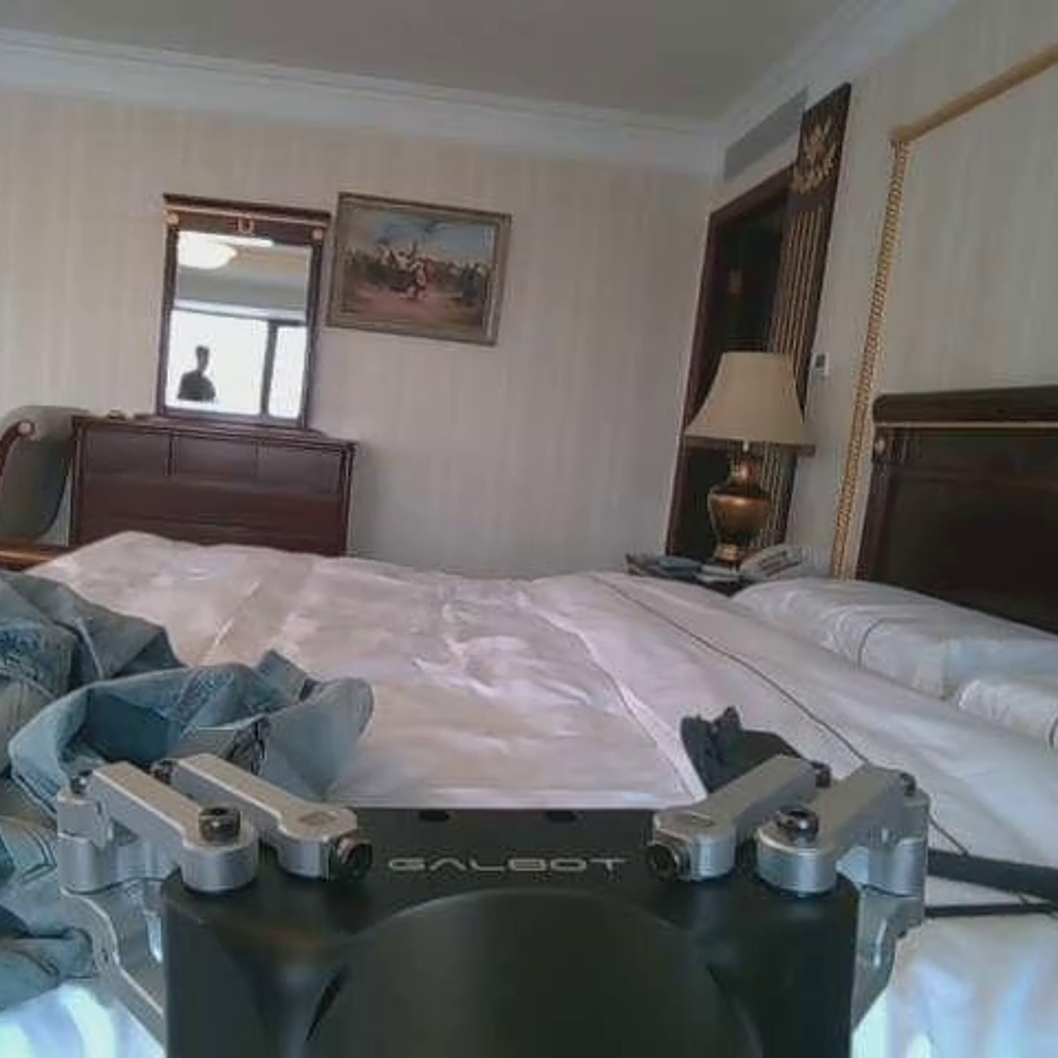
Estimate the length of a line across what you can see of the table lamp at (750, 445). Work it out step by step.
True size ≈ 58.1 cm
Edge pixels: (731, 352), (766, 521)
Size in pixels = √((766 − 731)² + (521 − 352)²) = 173 px
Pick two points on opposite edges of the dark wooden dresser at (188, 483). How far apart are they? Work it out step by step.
True size ≈ 114.0 cm
Edge pixels: (74, 479), (350, 491)
Size in pixels = √((350 − 74)² + (491 − 479)²) = 276 px
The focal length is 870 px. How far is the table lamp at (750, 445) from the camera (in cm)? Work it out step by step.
Distance = focal length × true size ÷ size in pixels = 870 × 58.1 ÷ 173 = 292.2 cm
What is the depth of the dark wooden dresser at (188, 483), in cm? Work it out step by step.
Distance = focal length × true size ÷ size in pixels = 870 × 114.0 ÷ 276 = 359.3 cm
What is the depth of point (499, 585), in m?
2.162
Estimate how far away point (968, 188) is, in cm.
226.8
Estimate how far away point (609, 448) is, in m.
4.216
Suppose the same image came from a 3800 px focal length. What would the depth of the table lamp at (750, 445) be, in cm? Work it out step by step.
Distance = focal length × true size ÷ size in pixels = 3800 × 58.1 ÷ 173 = 1276.2 cm
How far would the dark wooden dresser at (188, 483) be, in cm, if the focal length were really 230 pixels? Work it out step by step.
Distance = focal length × true size ÷ size in pixels = 230 × 114.0 ÷ 276 = 95.0 cm
